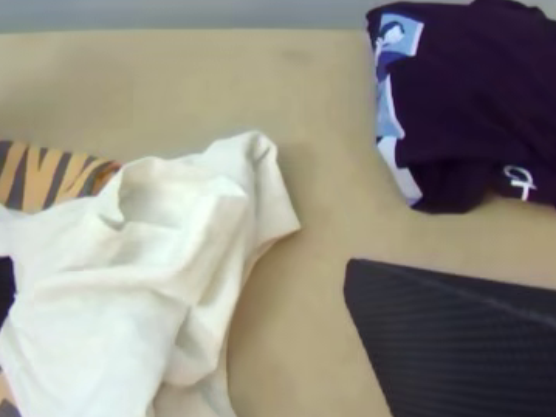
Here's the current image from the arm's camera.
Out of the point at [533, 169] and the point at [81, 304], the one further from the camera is the point at [533, 169].
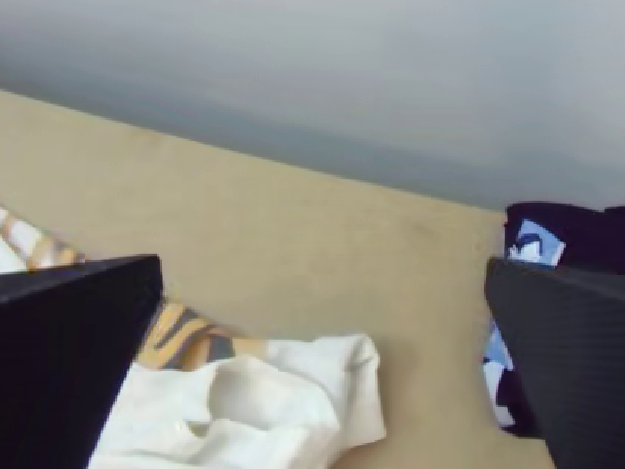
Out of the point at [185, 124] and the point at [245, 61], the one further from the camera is the point at [185, 124].
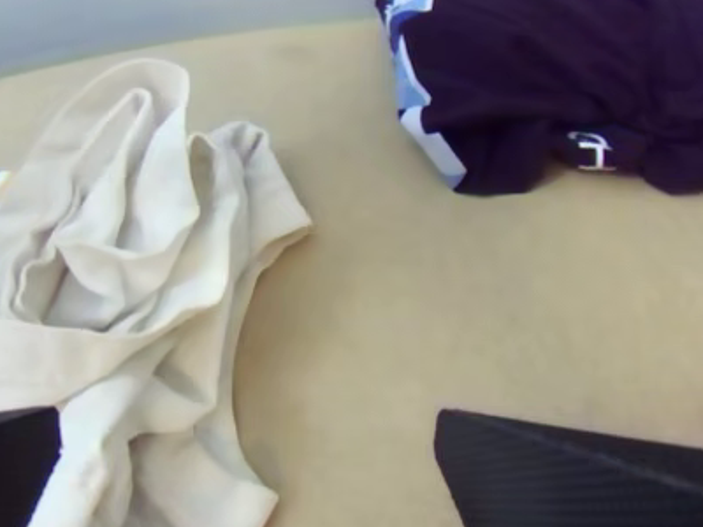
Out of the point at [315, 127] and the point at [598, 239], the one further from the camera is the point at [315, 127].
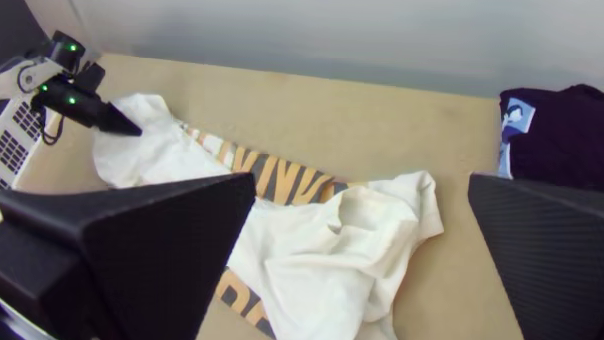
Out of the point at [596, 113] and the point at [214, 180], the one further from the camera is the point at [596, 113].
